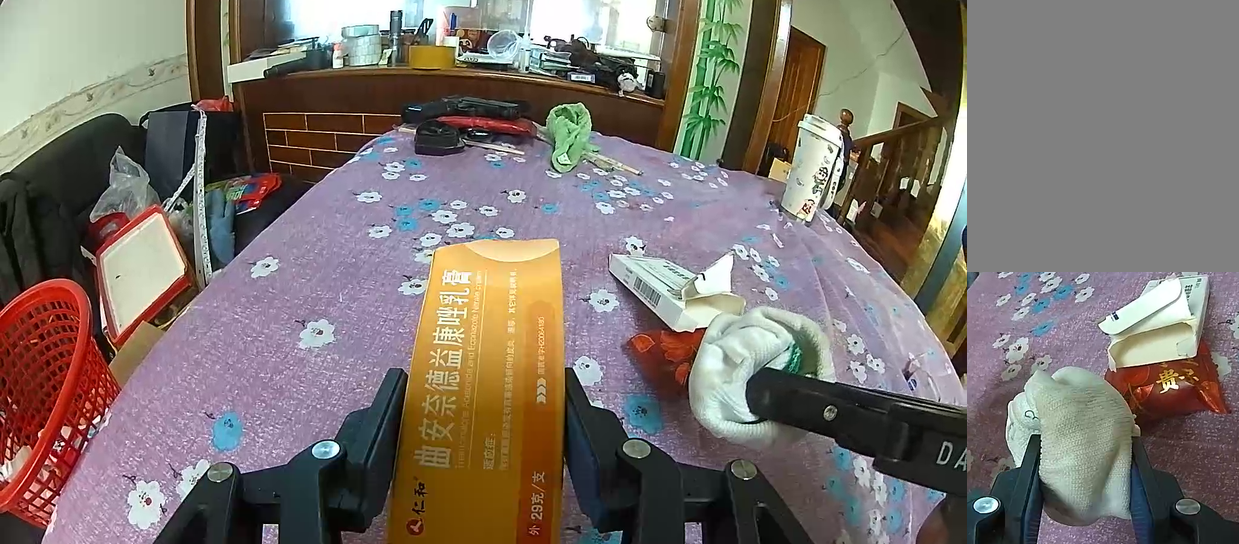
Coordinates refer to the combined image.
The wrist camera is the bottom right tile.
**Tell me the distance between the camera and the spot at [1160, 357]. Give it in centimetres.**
17.0

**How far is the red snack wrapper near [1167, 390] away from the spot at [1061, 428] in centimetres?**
8.0

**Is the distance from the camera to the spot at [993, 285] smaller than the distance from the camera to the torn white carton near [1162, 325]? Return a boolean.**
false

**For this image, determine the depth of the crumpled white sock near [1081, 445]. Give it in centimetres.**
10.2

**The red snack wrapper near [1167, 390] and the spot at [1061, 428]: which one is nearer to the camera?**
spot at [1061, 428]

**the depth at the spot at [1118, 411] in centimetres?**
11.4

